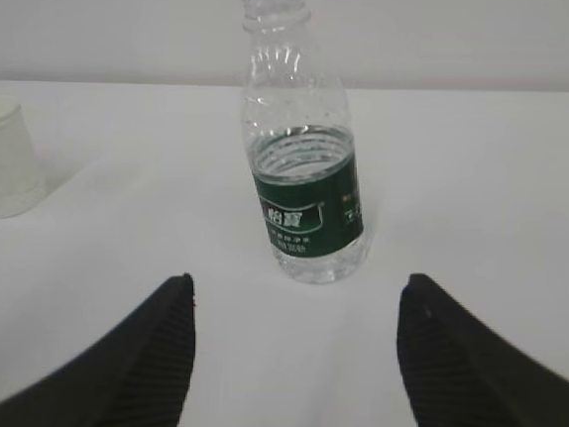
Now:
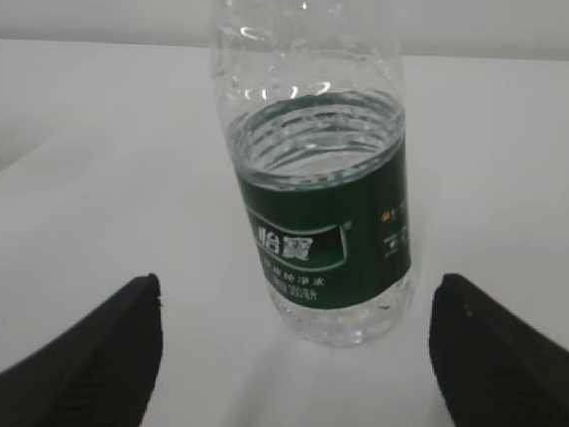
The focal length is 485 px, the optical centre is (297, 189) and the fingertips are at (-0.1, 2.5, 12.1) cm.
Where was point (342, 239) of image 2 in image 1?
[319, 212]
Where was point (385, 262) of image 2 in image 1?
[346, 227]
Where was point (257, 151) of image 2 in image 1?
[265, 163]
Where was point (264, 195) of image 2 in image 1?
[271, 188]
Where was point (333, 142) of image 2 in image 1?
[312, 156]
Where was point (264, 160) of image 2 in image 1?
[270, 168]
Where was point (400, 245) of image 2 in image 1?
[355, 216]
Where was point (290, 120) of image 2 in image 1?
[285, 144]
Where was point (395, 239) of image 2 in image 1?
[351, 212]
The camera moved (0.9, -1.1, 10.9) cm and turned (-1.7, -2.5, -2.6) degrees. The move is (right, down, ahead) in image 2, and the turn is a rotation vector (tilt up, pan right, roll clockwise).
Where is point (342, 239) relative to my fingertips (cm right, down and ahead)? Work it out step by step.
Match in image 1: (319, 212)
Lens distortion: small
Without the rotation = (319, 212) rotated by (1.7, 2.5, 2.6) degrees = (339, 199)
Shift in y = 199 - 239 = -40 px
Pixels from centre = 199 - 189 = 10 px
Depth = (focal length * move down - pixels from centre * move ahead) / shift = (485 * (-1.1) - 10 * 10.9) / (-40) = (-533.5 - 109) / (-40) = -642.5 / (-40) = 16.1 cm
Right of the camera = (x - centre x) * depth / focal length = (342 - 297) * 16.1 / 485 = 1.5 cm
Down from the camera = (y - centre y) * depth / focal length = (239 - 189) * 16.1 / 485 = 1.7 cm
From the fingertips = (right, down, depth) - fingertips = (1.5, 1.7, 16.1) - (-0.1, 2.5, 12.1) = (1.6, -0.8, 4.0) cm
Between the fingers? no
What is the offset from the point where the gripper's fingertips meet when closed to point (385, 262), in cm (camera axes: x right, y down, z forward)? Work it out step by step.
Match in image 1: (346, 227)
Lens distortion: small
Without the rotation = (346, 227) rotated by (1.7, 2.5, 2.6) degrees = (366, 215)
Shift in y = 215 - 262 = -47 px
Pixels from centre = 215 - 189 = 26 px
Depth = (focal length * move down - pixels from centre * move ahead) / shift = (485 * (-1.1) - 26 * 10.9) / (-47) = (-533.5 - 283.4) / (-47) = -816.9 / (-47) = 17.4 cm
Right of the camera = (x - centre x) * depth / focal length = (385 - 297) * 17.4 / 485 = 3.2 cm
Down from the camera = (y - centre y) * depth / focal length = (262 - 189) * 17.4 / 485 = 2.6 cm
From the fingertips = (right, down, depth) - fingertips = (3.2, 2.6, 17.4) - (-0.1, 2.5, 12.1) = (3.3, 0.1, 5.3) cm
Between the fingers? no
